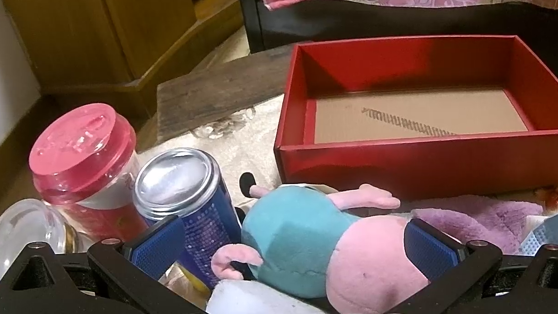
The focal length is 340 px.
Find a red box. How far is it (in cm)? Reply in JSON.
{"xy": [474, 68], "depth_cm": 38.9}
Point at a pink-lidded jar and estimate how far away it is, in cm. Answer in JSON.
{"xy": [83, 161], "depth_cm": 17.3}
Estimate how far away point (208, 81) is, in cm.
51.5
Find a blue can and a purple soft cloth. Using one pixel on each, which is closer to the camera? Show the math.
Blue can: pixel (182, 181), depth ~ 18.5 cm
Purple soft cloth: pixel (466, 219), depth ~ 23.6 cm
Comparison: 18.5 < 23.6
Answer: blue can
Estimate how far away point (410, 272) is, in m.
0.17
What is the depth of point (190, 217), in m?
0.18
